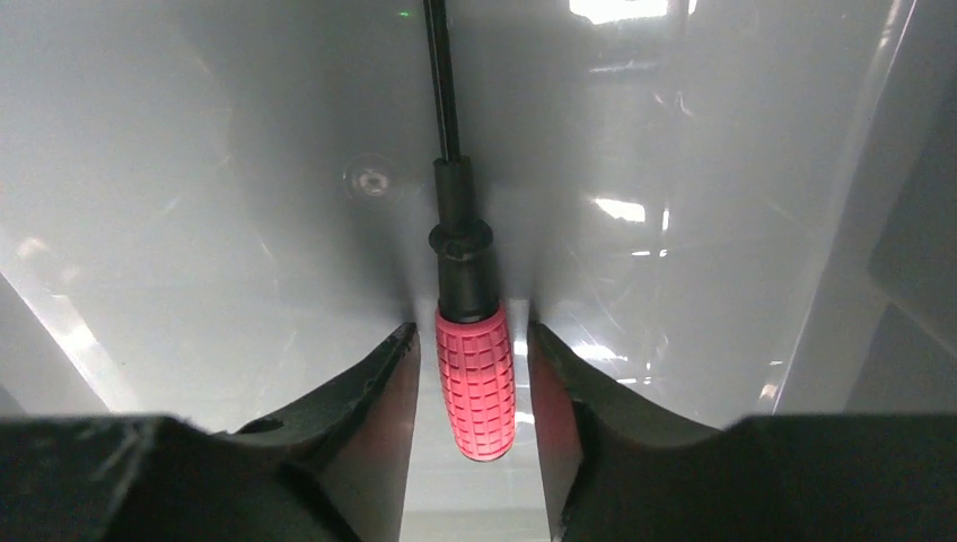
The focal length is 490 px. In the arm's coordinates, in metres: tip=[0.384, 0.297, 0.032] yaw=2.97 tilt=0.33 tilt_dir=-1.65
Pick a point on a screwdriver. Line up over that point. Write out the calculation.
Screwdriver: at (476, 367)
Where the gripper would land: (475, 333)
Error right in the image ~ 0.001 m
Error up in the image ~ 0.000 m
Image right, in the arm's axes = (cos(yaw), sin(yaw)) = (cos(2.97), sin(2.97)) = (-0.985, 0.171)
Image up, in the arm's axes = (-sin(yaw), cos(yaw)) = (-0.171, -0.985)
Move = error right * image right + error up * image up = 0.001 * (-0.985, 0.171) + 0.000 * (-0.171, -0.985) = (-0.001, 0.000) m
Target = tip + move = (0.384, 0.297) + (-0.001, 0.000) = (0.383, 0.297) m
Length of the move = sqrt((-0.001)**2 + 0.000**2) = 0.001 m
Lined up to begin with (within 0.02 m)? 0.001 < 0.02, so yes
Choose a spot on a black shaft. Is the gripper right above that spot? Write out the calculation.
Black shaft: at (437, 53)
Where the gripper would land: (475, 333)
Error right in the image ~ -0.008 m
Error up in the image ~ 0.080 m
Image right, in the arm's axes = (cos(yaw), sin(yaw)) = (cos(2.97), sin(2.97)) = (-0.985, 0.171)
Image up, in the arm's axes = (-sin(yaw), cos(yaw)) = (-0.171, -0.985)
Move = error right * image right + error up * image up = -0.008 * (-0.985, 0.171) + 0.080 * (-0.171, -0.985) = (-0.006, -0.080) m
Target = tip + move = (0.384, 0.297) + (-0.006, -0.080) = (0.378, 0.217) m
Length of the move = sqrt((-0.006)**2 + (-0.080)**2) = 0.080 m
Lined up (within 0.02 m)? 0.080 >= 0.02, so no
